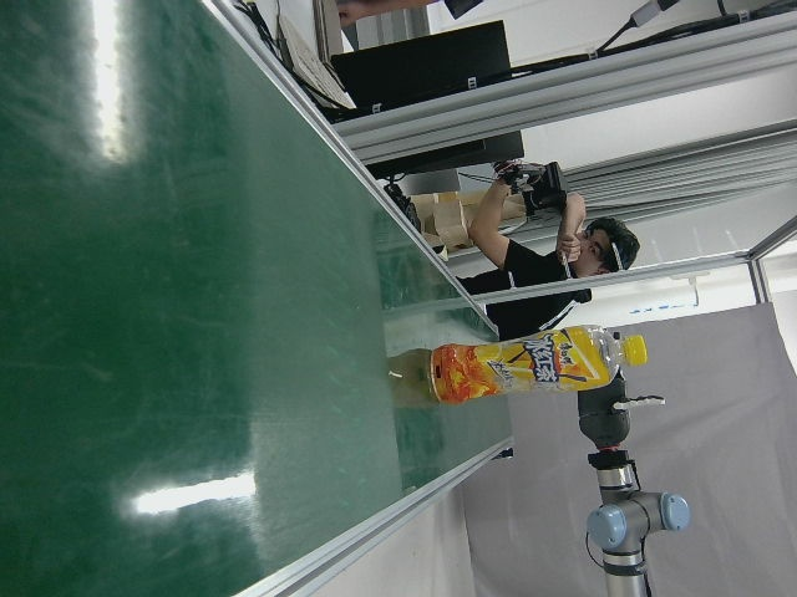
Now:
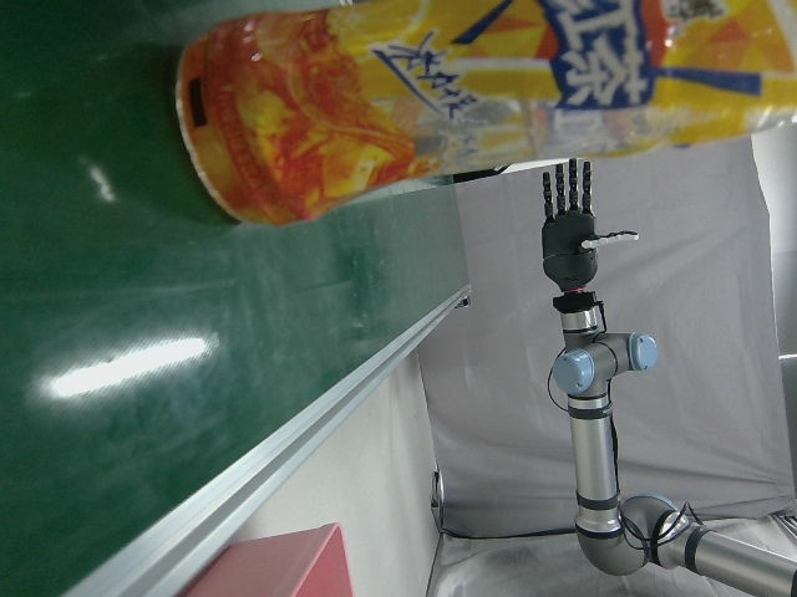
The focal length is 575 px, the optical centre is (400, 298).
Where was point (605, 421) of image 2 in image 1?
[639, 578]
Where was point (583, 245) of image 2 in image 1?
[614, 406]
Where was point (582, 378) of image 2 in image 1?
[614, 534]
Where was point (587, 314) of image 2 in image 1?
[621, 471]
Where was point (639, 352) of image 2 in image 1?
[671, 512]
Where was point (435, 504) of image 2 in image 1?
out of view
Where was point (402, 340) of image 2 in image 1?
[445, 478]
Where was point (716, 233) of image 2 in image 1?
[749, 400]
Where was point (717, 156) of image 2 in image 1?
[744, 329]
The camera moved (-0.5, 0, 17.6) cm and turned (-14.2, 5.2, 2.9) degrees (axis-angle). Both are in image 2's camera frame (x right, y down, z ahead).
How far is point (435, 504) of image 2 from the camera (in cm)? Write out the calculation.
Match in image 1: out of view, so can't triangulate
Depth by eye ≈ 158.8 cm
